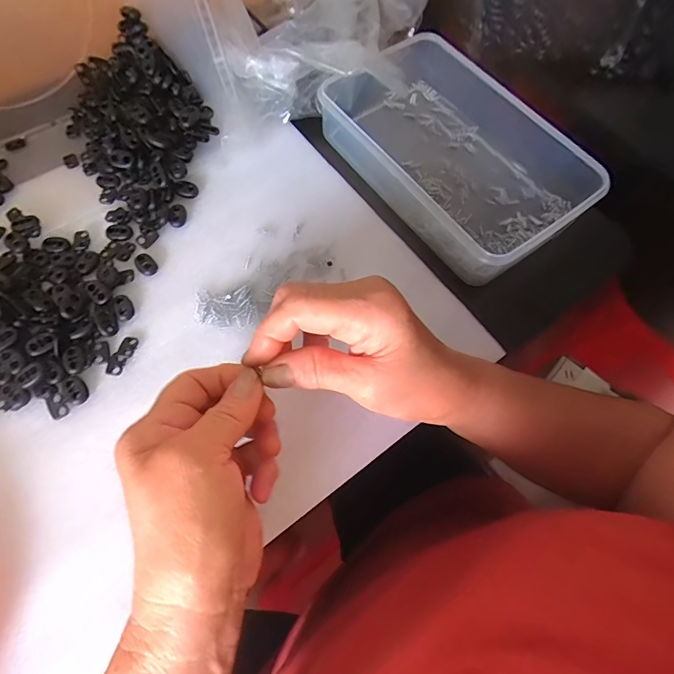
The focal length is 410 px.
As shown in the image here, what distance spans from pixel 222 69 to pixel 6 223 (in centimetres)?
21.7

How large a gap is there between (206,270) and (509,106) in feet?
0.999

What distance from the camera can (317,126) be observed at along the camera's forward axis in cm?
39.6

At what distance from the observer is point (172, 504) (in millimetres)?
175

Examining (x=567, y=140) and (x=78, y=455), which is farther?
(x=567, y=140)

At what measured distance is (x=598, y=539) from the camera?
0.225 metres

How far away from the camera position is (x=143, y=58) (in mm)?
372

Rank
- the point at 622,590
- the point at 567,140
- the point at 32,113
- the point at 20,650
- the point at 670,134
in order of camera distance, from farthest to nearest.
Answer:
the point at 670,134
the point at 32,113
the point at 567,140
the point at 20,650
the point at 622,590

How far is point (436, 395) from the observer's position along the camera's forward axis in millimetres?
223

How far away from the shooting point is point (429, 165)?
39.9 centimetres

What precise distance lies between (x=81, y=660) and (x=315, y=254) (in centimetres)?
30.8

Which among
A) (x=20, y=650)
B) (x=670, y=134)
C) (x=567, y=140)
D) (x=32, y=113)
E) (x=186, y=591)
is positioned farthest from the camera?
(x=670, y=134)

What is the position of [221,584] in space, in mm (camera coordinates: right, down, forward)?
(-50, 106, 175)

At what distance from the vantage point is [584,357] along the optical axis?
28.25 inches

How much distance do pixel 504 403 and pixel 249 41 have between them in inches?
13.59

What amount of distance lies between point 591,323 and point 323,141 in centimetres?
53.6

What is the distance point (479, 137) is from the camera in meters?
0.404

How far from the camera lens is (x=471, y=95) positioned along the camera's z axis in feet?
1.293

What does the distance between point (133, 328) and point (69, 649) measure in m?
0.204

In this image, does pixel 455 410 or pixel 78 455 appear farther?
pixel 78 455

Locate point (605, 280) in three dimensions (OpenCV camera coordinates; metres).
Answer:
(0.246, -0.051, 0.373)

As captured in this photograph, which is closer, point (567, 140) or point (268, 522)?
point (268, 522)

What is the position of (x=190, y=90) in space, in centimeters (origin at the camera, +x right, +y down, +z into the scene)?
(-13.5, -22.8, 37.6)
